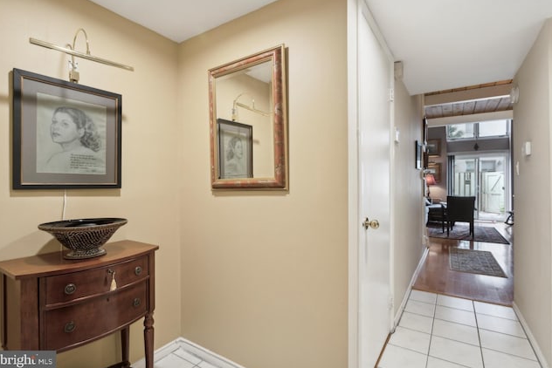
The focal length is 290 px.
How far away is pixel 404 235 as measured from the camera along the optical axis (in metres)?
2.86

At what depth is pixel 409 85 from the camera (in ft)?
9.89

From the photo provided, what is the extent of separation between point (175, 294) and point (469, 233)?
675 cm

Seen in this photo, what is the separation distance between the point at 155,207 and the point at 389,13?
77.8 inches

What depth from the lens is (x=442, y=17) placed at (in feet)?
5.82

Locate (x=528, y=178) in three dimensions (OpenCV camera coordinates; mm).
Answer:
(1934, -44, 2207)

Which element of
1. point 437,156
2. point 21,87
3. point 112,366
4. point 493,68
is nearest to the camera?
point 21,87

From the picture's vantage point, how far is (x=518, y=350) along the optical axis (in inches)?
83.0

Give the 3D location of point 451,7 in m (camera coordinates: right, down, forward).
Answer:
(1.01, -1.02, 1.67)

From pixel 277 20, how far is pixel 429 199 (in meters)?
7.81

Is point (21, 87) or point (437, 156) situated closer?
point (21, 87)

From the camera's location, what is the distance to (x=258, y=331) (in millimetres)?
1778

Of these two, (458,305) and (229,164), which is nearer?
(229,164)

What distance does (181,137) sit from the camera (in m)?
2.19

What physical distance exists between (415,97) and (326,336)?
3266 millimetres

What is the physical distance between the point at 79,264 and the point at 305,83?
1.43 m

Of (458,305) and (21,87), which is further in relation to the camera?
(458,305)

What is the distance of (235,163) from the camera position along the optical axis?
1.89 metres

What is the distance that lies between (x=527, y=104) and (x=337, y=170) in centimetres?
188

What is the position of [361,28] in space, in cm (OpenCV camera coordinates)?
(45, -83, 154)

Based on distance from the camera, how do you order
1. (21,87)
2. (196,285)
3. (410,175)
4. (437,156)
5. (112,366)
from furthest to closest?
1. (437,156)
2. (410,175)
3. (196,285)
4. (112,366)
5. (21,87)

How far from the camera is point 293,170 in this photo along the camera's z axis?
5.43ft

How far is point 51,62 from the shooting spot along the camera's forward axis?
155 cm
